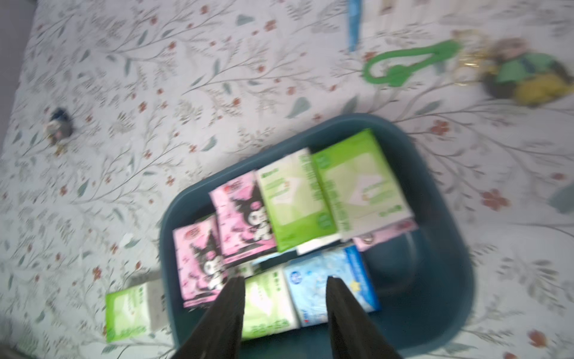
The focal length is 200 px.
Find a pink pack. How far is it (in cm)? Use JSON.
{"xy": [248, 238], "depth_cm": 17.6}
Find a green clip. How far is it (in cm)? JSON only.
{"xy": [443, 50], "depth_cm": 20.9}
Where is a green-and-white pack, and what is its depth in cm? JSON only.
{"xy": [363, 192], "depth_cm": 15.7}
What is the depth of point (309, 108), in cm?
24.5
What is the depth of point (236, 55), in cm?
28.9
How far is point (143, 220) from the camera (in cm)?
29.5
